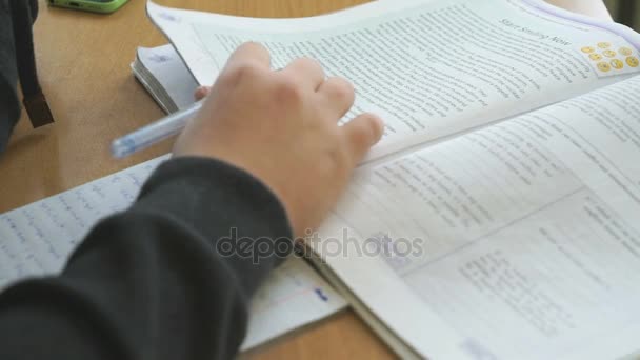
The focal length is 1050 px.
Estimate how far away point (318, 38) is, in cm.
70.6
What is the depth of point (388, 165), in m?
0.563
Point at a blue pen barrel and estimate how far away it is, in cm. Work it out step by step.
Position in the image: (154, 132)
Opposite edges: (112, 154), (201, 106)
Size in pixels = sqrt((201 - 112)^2 + (154 - 106)^2) = 101 px
Actual size ≈ 5.5 cm
Depth = focal length * actual size / size in pixels = 1050 * 5.5 / 101 = 57.2 cm
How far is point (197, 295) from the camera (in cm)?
46.5
